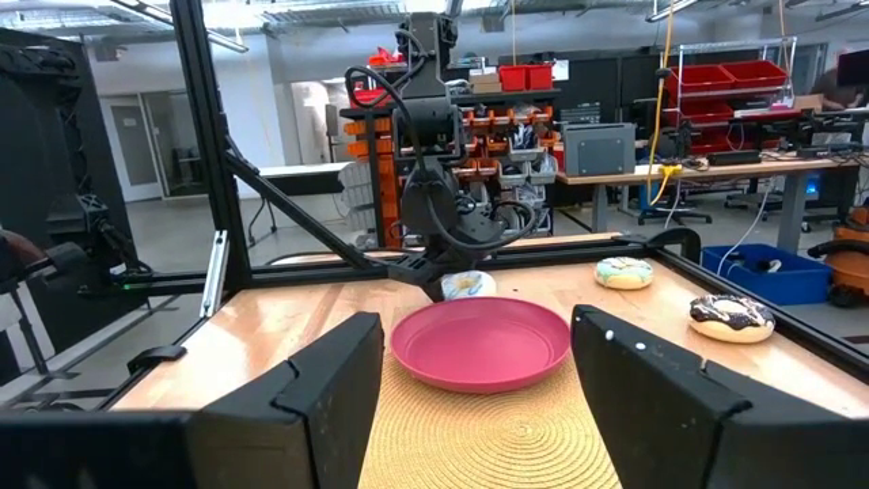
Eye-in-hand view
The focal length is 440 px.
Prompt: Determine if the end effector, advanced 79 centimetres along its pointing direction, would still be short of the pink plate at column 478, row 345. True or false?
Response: false

